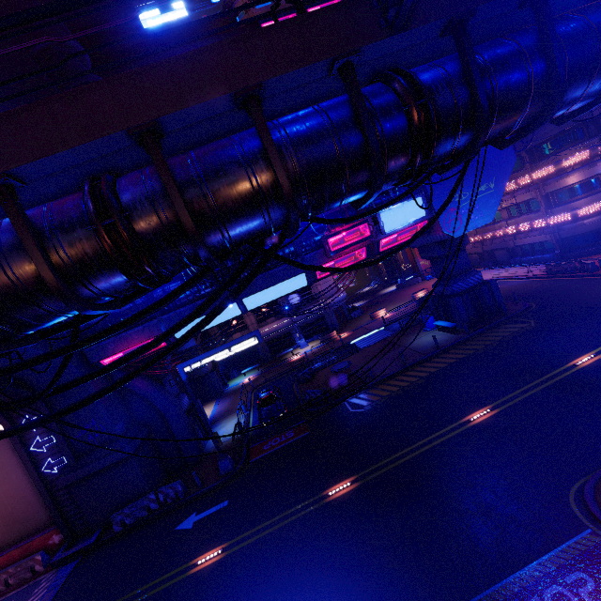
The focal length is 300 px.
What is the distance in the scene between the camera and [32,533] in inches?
723

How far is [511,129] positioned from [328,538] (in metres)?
13.9

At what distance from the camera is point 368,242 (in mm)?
20750

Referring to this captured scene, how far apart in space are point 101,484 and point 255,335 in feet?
41.7

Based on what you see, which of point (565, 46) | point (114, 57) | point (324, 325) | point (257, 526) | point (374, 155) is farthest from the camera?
point (114, 57)

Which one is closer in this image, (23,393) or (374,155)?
(374,155)

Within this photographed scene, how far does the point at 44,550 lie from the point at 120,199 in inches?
980

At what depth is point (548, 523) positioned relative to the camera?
349 inches

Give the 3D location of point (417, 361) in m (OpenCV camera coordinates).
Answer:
(8.68, 4.50, 22.31)

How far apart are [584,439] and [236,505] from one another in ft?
50.4

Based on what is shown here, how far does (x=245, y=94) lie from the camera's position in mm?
4145

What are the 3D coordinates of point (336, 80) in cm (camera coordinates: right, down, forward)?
(60, -366, 499)

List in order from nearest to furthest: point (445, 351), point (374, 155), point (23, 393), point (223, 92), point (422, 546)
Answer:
point (223, 92) < point (374, 155) < point (422, 546) < point (23, 393) < point (445, 351)

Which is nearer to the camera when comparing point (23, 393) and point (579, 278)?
point (23, 393)

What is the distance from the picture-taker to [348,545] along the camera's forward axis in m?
10.8

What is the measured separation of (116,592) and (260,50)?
2005cm

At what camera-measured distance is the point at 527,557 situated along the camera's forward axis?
8312mm

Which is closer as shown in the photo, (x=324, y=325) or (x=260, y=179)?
(x=260, y=179)

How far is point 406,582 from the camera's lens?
8.94m

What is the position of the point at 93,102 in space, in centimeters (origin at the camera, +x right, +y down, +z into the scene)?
(-266, -254, 386)

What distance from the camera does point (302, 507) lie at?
529 inches

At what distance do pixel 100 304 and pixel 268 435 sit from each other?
18.9m

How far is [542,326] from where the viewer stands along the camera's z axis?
20047mm
